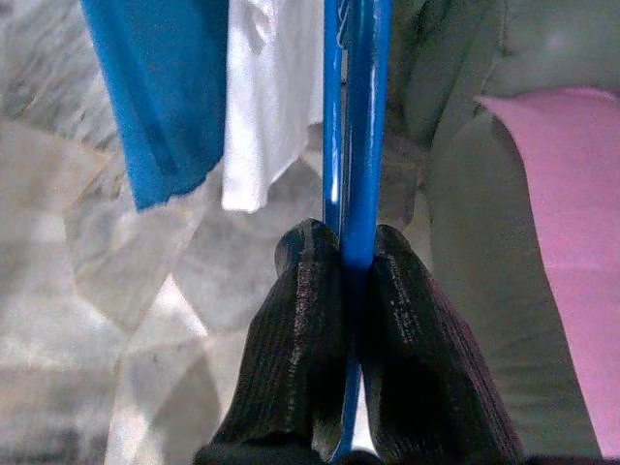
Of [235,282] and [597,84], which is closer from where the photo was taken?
[597,84]

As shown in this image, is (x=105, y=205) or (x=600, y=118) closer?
(x=600, y=118)

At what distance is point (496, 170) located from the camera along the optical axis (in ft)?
1.74

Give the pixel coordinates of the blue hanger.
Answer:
(356,127)

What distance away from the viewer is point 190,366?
30.45 inches

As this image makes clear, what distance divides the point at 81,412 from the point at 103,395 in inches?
1.66

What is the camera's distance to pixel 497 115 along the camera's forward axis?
521 millimetres

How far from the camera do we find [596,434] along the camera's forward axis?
367 millimetres

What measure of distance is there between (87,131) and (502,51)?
3.281 ft

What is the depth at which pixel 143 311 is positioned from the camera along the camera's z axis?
823 millimetres

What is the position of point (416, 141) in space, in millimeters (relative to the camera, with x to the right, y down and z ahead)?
(286, -237, 1056)

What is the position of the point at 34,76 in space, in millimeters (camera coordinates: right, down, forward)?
(-798, -448, 1145)

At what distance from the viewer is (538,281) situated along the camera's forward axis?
442mm

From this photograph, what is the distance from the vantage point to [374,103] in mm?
66

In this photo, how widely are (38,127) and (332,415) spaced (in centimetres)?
126.0

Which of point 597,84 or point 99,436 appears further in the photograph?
point 99,436

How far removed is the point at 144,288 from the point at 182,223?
0.17 metres

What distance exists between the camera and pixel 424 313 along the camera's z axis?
0.06m
